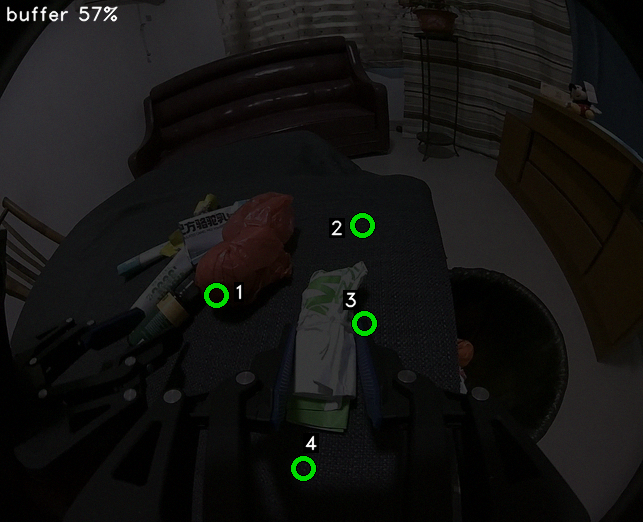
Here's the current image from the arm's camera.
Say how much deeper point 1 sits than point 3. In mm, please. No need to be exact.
30 millimetres

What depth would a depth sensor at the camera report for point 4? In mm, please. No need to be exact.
88 millimetres

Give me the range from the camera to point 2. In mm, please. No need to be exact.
197 millimetres

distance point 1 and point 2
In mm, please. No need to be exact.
123 millimetres

